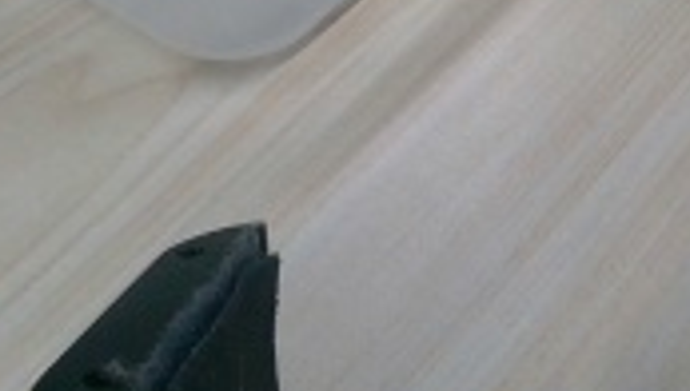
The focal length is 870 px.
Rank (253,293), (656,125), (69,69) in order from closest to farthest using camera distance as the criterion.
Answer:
(253,293)
(656,125)
(69,69)

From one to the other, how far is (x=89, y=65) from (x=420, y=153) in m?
0.078

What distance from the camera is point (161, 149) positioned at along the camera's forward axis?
0.190 metres

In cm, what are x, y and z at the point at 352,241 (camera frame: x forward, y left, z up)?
(17.3, -0.2, -0.9)

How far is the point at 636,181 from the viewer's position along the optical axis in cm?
17.4

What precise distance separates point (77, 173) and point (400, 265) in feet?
0.230

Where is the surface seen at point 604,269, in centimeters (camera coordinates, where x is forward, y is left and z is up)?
(16.3, -5.1, -1.4)

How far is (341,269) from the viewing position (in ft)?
0.555

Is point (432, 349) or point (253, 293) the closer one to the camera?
point (253, 293)

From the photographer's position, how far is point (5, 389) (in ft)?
0.532

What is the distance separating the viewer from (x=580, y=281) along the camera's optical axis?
0.162 m

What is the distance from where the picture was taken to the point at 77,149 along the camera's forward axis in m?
0.192

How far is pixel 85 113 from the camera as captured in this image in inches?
7.77

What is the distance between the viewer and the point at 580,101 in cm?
18.8

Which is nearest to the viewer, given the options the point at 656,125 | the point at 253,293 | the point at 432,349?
the point at 253,293

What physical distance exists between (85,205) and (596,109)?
0.108 m

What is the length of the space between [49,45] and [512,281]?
0.119m

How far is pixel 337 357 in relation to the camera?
0.159m

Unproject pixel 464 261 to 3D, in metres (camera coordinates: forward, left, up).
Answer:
(0.168, -0.024, -0.013)

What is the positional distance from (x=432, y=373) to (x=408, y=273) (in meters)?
0.021

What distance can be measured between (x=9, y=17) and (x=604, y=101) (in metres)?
0.138

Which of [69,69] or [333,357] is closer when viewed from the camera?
[333,357]
